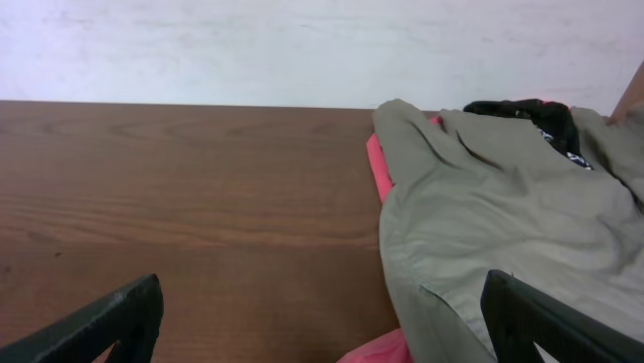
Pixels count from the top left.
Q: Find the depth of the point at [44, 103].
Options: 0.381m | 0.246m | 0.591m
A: 0.591m
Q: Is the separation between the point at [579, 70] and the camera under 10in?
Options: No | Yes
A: No
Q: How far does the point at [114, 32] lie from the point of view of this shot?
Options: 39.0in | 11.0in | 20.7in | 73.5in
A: 20.7in
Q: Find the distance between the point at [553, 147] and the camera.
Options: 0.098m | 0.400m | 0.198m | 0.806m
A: 0.400m
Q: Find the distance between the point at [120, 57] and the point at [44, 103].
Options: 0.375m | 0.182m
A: 0.182m
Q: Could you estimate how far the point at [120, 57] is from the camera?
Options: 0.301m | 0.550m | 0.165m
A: 0.550m
